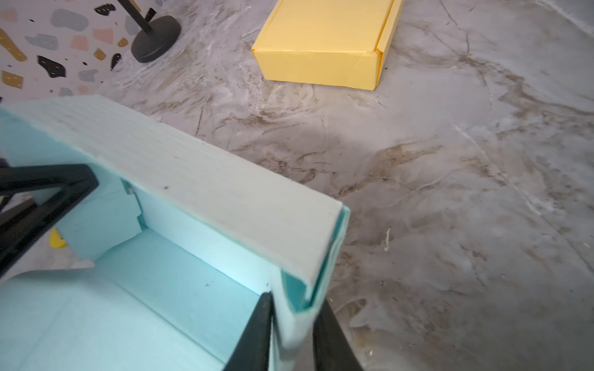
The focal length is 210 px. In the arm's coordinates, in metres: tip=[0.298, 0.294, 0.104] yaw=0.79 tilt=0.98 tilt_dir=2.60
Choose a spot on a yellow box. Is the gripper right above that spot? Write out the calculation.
Yellow box: pixel (322, 41)
Where the gripper would land: (325, 299)
Offset right in the image: about 0.024 m
Offset up in the image: about 0.229 m
Image right, in the arm's axes = (cos(yaw), sin(yaw)) = (cos(0.79), sin(0.79)) = (0.704, 0.710)
Image up, in the arm's axes = (-sin(yaw), cos(yaw)) = (-0.710, 0.704)
Move = offset right * image right + offset up * image up = 0.024 * (0.704, 0.710) + 0.229 * (-0.710, 0.704) = (-0.146, 0.178) m
Target = tip + move = (0.298, 0.294) + (-0.146, 0.178) = (0.152, 0.472) m
Length of the move = sqrt((-0.146)^2 + 0.178^2) = 0.230 m
Lined up (within 0.02 m)? 0.230 >= 0.02, so no
